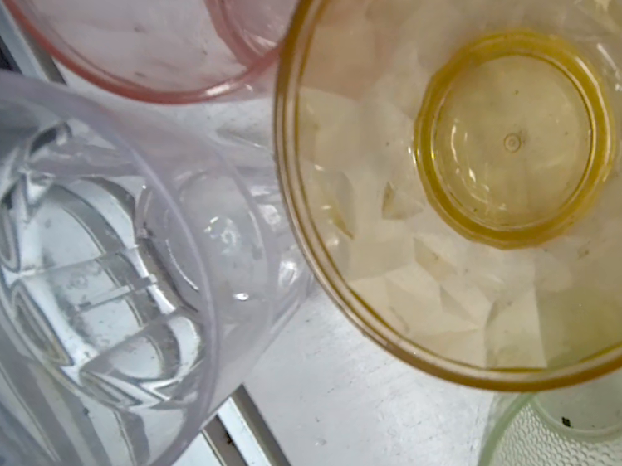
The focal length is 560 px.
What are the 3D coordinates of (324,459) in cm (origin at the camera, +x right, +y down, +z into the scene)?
(0.6, 8.2, 21.4)

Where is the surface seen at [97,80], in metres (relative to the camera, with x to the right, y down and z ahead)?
(-0.039, -0.027, 0.129)

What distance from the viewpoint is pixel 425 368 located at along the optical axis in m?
0.100

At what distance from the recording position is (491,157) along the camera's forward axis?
172 millimetres

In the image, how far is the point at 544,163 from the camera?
16.7 cm

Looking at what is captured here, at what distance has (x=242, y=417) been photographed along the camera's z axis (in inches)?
8.76

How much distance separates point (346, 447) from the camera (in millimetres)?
210

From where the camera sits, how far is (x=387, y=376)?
200 millimetres

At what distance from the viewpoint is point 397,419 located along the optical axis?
0.661 ft

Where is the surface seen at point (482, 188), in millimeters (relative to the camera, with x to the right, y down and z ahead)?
(55, -13, 174)

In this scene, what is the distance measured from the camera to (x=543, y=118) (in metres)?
0.165

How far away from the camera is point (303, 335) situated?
208 millimetres
